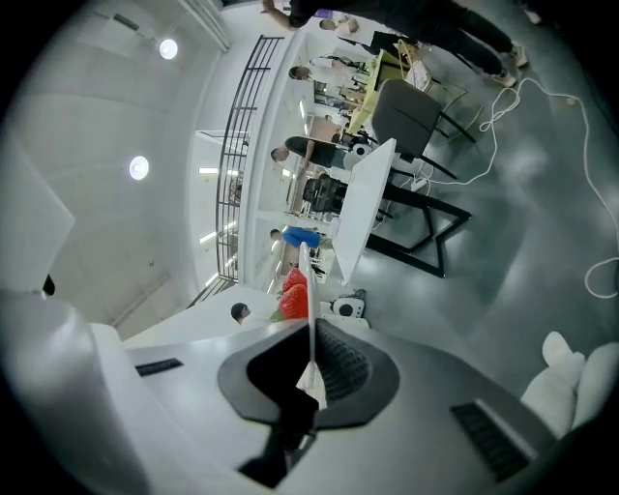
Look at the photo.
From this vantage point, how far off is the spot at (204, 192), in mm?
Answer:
5024 mm
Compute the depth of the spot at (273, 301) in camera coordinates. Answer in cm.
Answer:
228.8 cm
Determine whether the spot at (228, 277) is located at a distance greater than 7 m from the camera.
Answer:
No
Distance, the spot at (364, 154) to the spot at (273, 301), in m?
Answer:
3.613 m
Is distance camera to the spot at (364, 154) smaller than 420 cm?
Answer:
Yes
